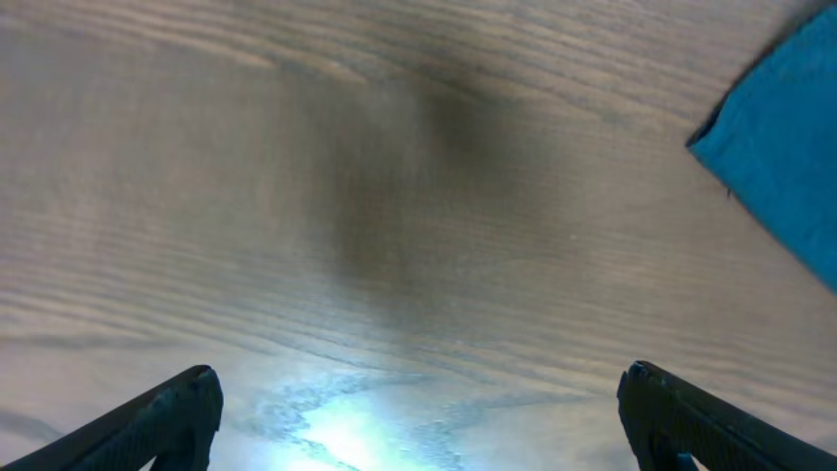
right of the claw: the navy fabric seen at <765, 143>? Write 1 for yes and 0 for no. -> 1
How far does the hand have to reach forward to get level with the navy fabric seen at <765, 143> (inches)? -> 8.8 in
